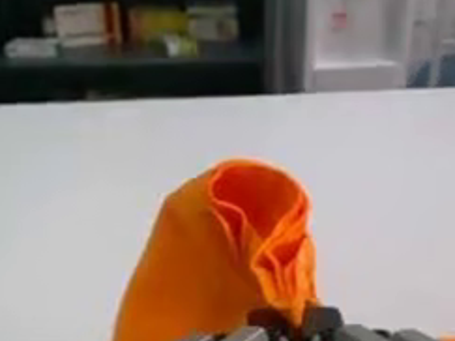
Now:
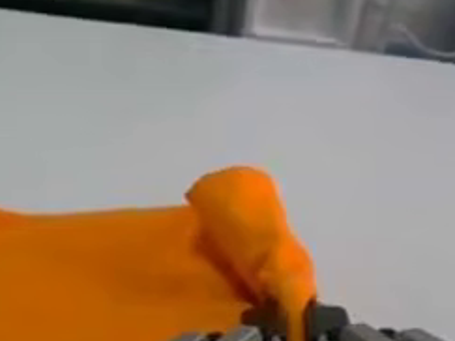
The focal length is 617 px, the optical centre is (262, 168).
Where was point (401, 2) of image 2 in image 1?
[448, 15]
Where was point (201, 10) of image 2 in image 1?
[258, 55]
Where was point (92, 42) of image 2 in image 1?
[245, 116]
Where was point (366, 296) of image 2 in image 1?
out of view
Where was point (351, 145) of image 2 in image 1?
out of view
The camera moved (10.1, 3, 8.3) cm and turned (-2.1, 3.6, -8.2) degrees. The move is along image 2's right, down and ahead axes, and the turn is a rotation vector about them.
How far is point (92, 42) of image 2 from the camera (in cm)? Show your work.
Same point in image 1: (245, 116)
Lens distortion: small
With the camera's turn undone = (245, 116) rotated by (2.1, -3.6, 8.2) degrees = (215, 88)
Shift in x = 215 - 92 = 123 px
Pixels from centre = 215 - 262 = -47 px
Depth = (focal length * move right - pixels from centre * move ahead) / shift = (617 * 10.1 - (-47) * 8.3) / 123 = (6231.7 - (-390.1)) / 123 = 6621.8 / 123 = 53.8 cm
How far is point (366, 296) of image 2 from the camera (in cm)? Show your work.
Same point in image 1: out of view, so can't triangulate
Estimated depth ~ 32.3 cm
